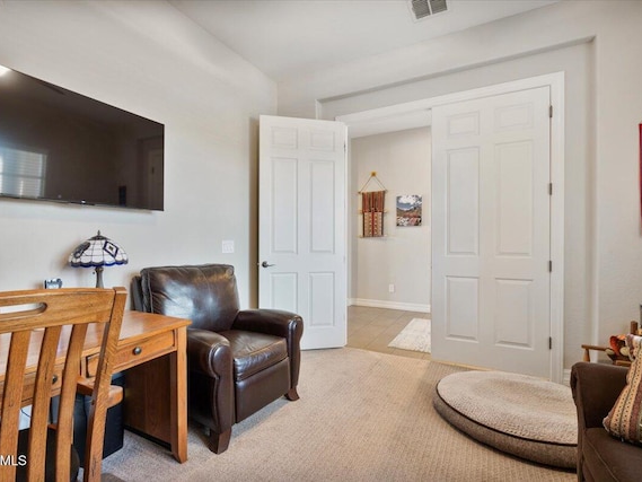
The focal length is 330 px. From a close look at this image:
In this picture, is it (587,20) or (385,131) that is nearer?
(587,20)

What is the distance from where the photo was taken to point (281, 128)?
3.23 meters

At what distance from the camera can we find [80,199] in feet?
5.89

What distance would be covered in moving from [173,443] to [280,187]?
2239 millimetres

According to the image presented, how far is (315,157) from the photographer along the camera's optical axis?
10.8 feet

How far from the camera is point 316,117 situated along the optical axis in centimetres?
355

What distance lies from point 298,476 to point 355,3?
10.1 feet

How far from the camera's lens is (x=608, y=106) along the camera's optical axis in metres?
2.43

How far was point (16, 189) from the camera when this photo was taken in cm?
154

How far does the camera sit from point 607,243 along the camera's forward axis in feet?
8.00

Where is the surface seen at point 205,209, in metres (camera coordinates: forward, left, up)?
(2.80, 1.00, 0.27)

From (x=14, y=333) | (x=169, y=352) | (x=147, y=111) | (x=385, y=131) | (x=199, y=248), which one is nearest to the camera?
(x=14, y=333)

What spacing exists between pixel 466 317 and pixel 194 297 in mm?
2259

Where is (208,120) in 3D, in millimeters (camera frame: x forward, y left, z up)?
(2831, 984, 1049)

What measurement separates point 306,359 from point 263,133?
85.7 inches

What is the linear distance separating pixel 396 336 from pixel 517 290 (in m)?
1.44

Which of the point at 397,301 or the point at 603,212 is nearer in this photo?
the point at 603,212

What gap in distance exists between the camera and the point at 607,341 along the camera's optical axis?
2444 millimetres

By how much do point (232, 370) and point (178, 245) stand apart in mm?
1229

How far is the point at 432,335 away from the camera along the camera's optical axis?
3062 millimetres

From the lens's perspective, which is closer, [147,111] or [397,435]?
[397,435]

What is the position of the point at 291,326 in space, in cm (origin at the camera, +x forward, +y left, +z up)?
(221, 20, -57)

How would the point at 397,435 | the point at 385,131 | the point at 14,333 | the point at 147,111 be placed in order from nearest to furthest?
the point at 14,333 → the point at 397,435 → the point at 147,111 → the point at 385,131
